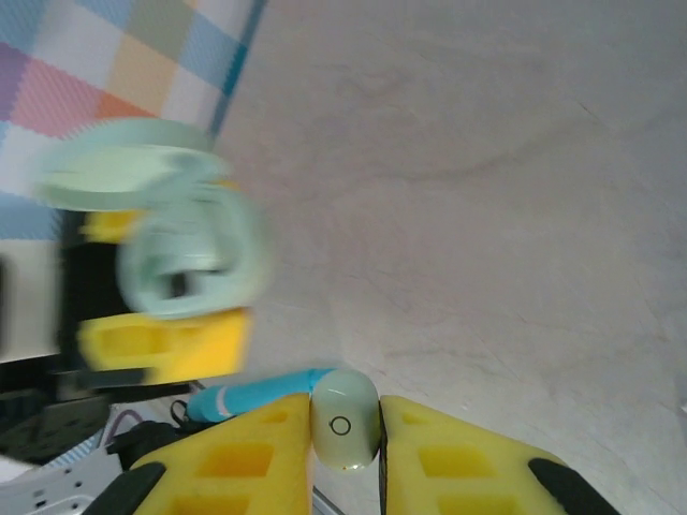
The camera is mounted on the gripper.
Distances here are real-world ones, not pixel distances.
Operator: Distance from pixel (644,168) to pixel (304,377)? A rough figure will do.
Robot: About 0.37 metres.
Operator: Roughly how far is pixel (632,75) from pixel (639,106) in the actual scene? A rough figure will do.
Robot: Roughly 0.03 metres.
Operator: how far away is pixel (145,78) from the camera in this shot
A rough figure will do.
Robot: Approximately 0.63 metres.
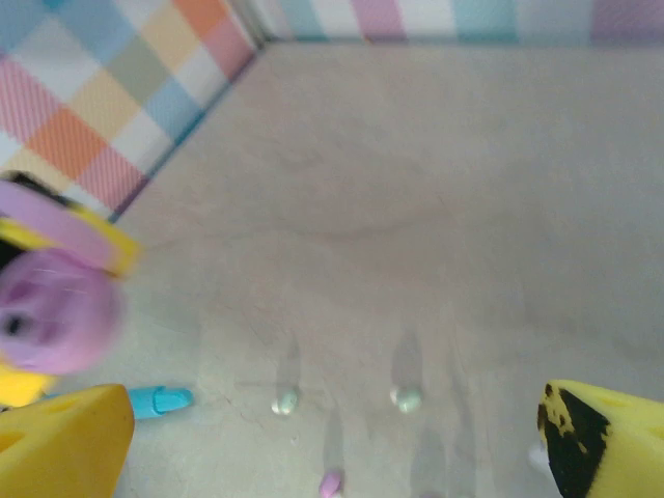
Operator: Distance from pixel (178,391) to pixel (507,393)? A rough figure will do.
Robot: About 0.32 metres.
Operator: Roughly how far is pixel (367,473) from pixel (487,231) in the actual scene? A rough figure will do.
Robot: Roughly 0.25 metres.
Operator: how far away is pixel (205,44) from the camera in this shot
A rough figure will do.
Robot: Approximately 0.78 metres.
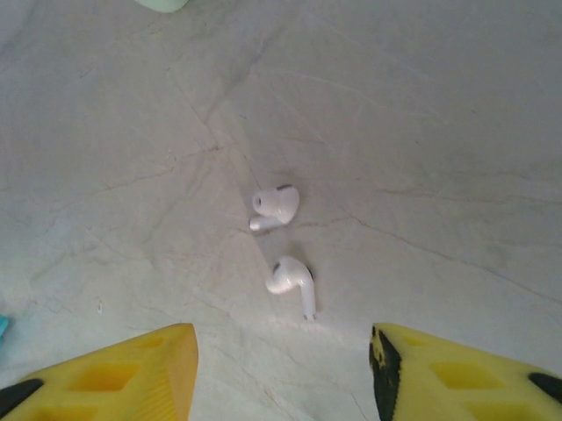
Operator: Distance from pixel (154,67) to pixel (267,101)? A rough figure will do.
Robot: About 0.08 metres.
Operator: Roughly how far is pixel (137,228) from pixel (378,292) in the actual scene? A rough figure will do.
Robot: Roughly 0.16 metres.
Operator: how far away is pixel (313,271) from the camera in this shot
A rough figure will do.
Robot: Approximately 0.17 metres.
